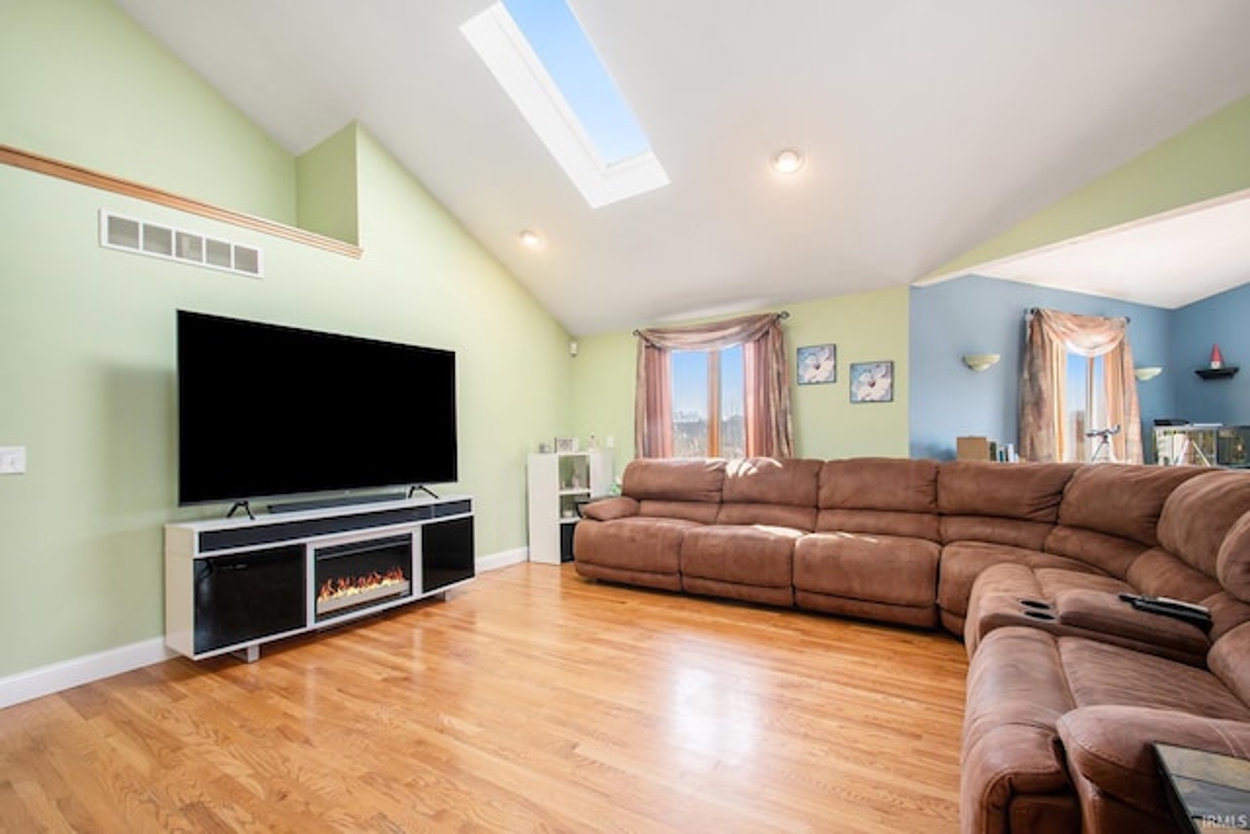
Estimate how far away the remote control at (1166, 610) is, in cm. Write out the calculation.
Opposite edges: (1118, 594), (1213, 623)
Actual size across the view ≈ 33.1 cm
Size in pixels = √((1213 - 1118)² + (623 - 594)²) = 99 px
Focal length ≈ 530 px
Depth = focal length × actual size / size in pixels = 530 × 33.1 / 99 = 177.2 cm
